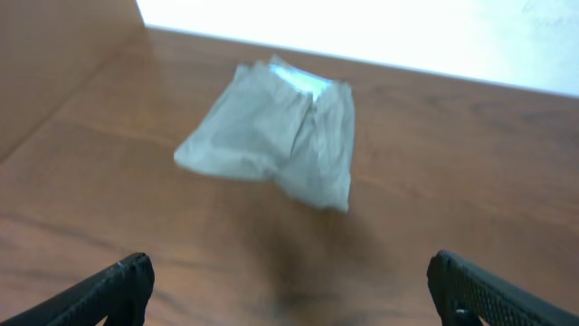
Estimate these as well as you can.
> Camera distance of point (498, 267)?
Roughly 0.412m.
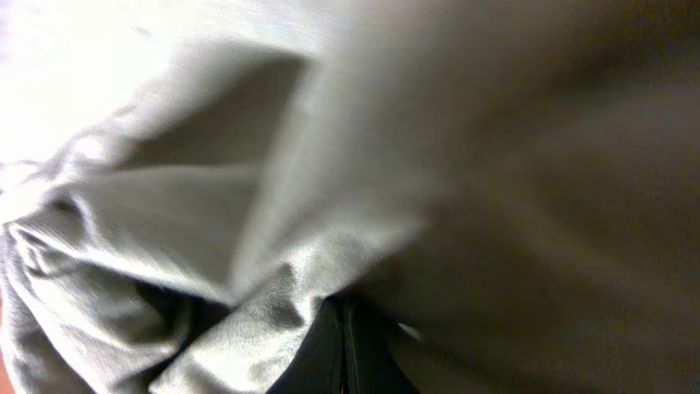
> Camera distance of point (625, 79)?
Roughly 0.076m.
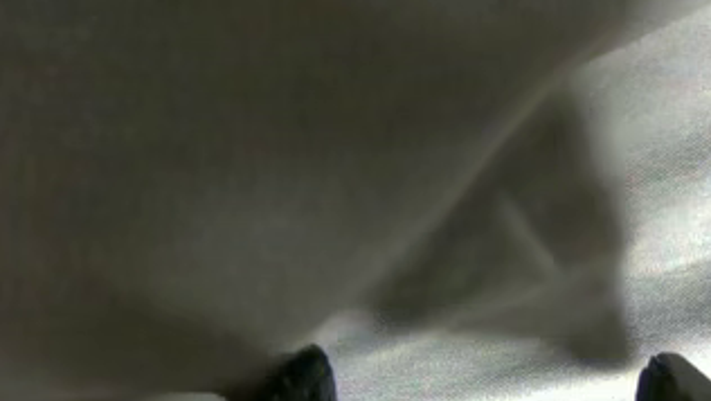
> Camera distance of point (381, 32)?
Roughly 0.088m.
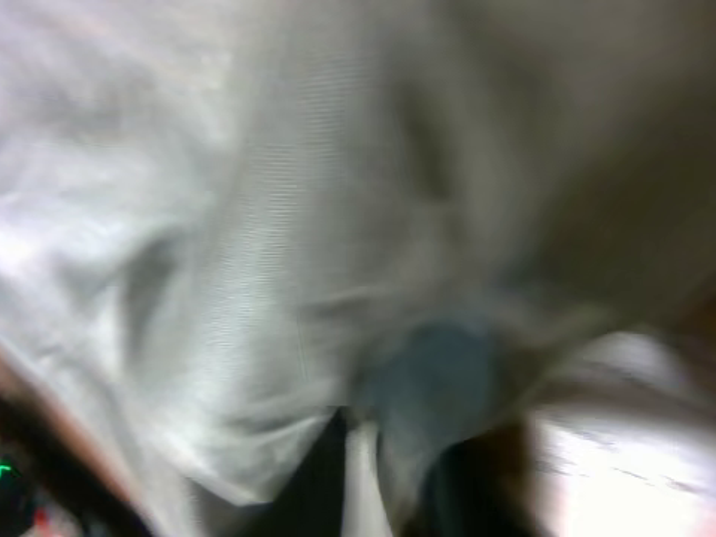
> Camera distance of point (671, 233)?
Roughly 0.071m.
